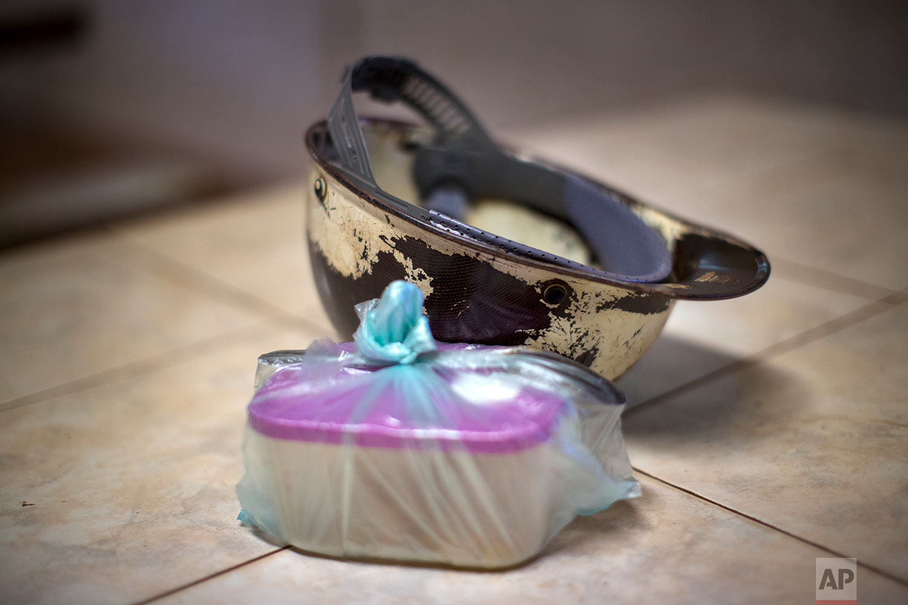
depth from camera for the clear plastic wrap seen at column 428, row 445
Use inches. I'd estimate 24 inches.
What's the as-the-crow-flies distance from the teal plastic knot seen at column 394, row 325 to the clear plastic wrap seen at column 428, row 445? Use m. About 0.07 metres.
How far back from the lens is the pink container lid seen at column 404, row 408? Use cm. About 63 centimetres from the camera.
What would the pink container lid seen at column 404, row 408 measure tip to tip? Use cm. Probably 15 centimetres.
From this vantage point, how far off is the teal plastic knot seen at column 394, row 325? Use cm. 66 centimetres from the camera.
